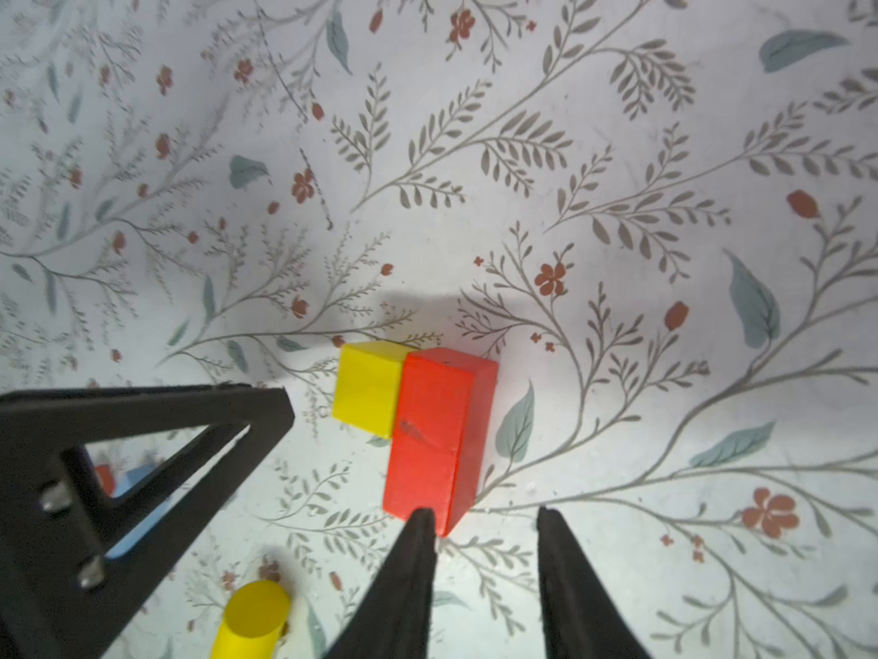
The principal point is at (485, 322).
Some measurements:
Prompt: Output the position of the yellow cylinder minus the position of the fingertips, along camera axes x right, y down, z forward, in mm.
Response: (-117, 88, 95)

